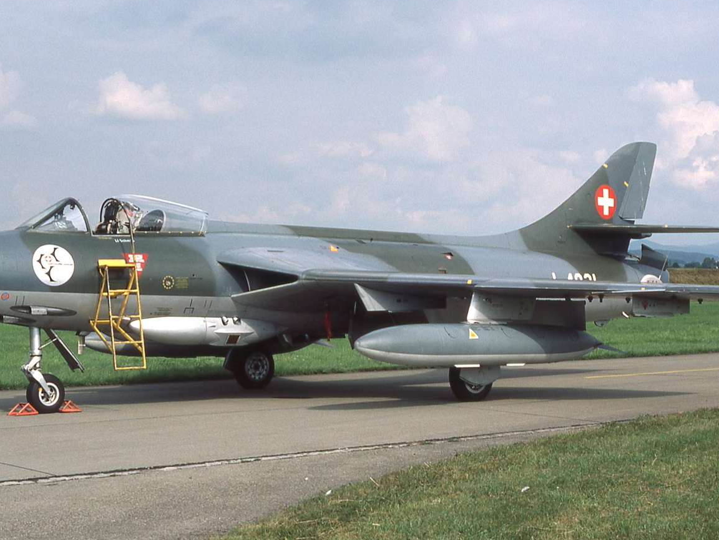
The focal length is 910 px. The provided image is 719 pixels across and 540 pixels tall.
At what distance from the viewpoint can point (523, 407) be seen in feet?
43.7

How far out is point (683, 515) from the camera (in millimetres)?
5908

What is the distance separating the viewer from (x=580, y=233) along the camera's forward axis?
19392 millimetres

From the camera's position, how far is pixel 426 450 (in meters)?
9.38

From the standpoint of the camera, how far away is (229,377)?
18182 mm

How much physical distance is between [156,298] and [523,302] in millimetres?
5687

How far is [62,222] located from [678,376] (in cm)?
1152

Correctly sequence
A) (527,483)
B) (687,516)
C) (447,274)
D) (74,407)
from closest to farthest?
(687,516) < (527,483) < (74,407) < (447,274)

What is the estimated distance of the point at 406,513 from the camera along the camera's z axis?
6.17 metres

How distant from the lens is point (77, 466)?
27.9 feet

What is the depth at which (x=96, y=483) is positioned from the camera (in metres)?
7.69

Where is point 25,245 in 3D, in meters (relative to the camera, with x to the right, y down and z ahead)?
(-4.67, -0.34, 12.66)

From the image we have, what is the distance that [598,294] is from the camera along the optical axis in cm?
1362

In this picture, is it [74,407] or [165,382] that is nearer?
[74,407]

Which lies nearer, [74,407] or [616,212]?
[74,407]

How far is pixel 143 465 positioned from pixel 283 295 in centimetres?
579

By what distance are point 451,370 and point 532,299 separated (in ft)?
5.73

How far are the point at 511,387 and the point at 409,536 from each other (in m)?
11.2

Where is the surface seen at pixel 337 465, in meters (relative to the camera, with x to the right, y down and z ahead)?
(-0.20, 1.82, 8.50)

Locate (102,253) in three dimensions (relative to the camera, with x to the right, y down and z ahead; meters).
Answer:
(-3.72, -0.24, 13.14)

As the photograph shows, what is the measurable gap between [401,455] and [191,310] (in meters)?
5.78

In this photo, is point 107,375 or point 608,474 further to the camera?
point 107,375

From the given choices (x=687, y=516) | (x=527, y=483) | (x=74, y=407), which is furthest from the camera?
(x=74, y=407)
